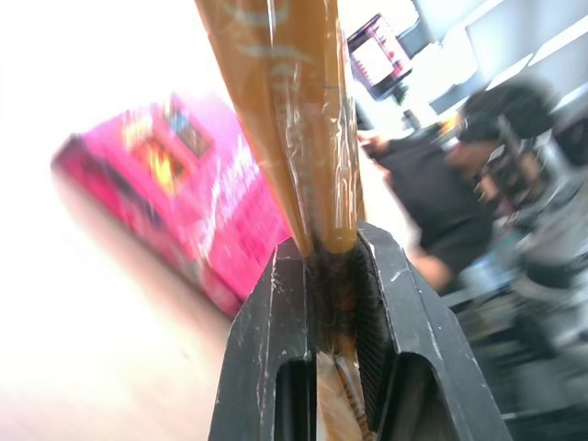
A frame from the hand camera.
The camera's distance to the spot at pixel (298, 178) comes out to 0.06 meters.
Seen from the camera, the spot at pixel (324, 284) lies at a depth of 0.08 meters.
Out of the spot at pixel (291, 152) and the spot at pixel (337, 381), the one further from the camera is the spot at pixel (337, 381).
